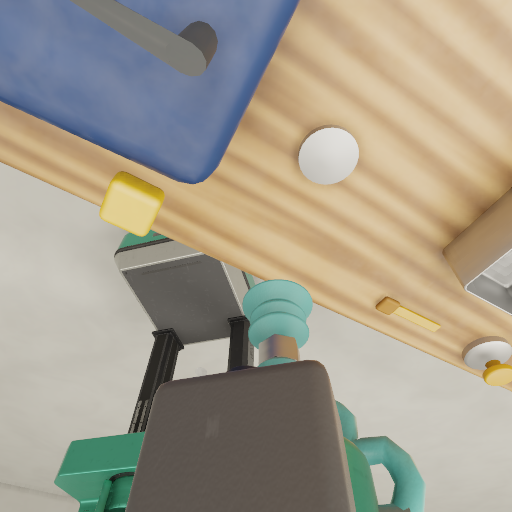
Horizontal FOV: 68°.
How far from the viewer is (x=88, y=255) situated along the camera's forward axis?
68.00 inches

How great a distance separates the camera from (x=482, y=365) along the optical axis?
2.513 ft

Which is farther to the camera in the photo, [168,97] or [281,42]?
[281,42]

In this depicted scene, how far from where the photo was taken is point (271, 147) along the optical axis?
0.511 m

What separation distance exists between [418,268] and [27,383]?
254.4 centimetres

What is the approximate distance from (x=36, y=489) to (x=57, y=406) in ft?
4.949

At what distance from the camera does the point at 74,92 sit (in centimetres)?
30.0

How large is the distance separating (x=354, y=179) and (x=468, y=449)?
307.0cm

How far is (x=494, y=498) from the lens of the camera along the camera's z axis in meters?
3.314

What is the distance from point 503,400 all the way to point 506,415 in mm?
197

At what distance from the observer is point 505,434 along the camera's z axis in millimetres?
2641

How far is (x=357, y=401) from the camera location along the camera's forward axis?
2.420 m

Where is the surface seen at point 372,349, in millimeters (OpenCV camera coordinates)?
(649, 521, 2101)

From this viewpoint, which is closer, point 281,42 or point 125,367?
point 281,42

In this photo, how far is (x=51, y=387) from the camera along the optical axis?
238.2cm

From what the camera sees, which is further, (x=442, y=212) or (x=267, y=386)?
(x=442, y=212)

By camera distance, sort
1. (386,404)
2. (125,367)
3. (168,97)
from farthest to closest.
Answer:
(386,404) → (125,367) → (168,97)

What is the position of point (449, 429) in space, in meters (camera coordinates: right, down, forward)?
(1.340, 1.201, 2.612)

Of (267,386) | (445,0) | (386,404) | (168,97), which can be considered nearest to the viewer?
(267,386)

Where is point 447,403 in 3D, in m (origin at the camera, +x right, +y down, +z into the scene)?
(1.226, 0.945, 2.417)

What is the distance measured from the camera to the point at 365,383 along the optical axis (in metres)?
2.299

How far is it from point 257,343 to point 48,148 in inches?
20.36

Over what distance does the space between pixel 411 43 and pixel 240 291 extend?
1.199 meters
